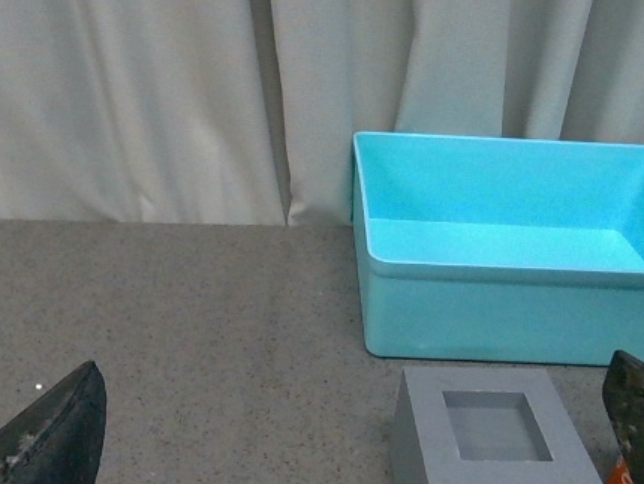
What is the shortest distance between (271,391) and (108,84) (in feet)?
1.118

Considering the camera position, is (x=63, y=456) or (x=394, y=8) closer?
(x=63, y=456)

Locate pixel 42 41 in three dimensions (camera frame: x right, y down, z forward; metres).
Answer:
(-0.262, -0.188, 0.552)

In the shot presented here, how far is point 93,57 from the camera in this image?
57.0 centimetres

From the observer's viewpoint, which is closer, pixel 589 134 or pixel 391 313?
pixel 391 313

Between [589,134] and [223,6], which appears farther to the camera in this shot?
[589,134]

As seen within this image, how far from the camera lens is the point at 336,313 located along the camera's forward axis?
0.535m

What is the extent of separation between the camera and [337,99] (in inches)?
22.79

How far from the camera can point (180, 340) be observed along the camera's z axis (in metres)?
0.491

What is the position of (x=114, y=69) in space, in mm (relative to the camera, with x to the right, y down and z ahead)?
(-198, -164, 567)

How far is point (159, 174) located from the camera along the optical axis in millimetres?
628

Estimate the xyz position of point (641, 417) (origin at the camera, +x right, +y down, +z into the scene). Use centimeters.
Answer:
(4.9, 2.7, 9.2)

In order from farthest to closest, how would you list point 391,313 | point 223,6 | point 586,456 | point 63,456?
point 223,6, point 391,313, point 586,456, point 63,456

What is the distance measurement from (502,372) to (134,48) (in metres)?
0.433

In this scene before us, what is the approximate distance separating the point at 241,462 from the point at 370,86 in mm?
384

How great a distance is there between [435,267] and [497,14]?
274 millimetres

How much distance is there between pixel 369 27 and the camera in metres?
0.574

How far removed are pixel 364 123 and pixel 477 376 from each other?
1.089 feet

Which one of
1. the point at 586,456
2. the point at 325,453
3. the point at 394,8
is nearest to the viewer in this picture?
the point at 586,456

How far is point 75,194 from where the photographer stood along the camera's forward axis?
62.8 cm

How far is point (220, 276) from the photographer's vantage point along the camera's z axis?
1.883 feet

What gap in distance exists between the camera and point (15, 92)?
56.7 cm

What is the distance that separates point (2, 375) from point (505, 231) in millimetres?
514
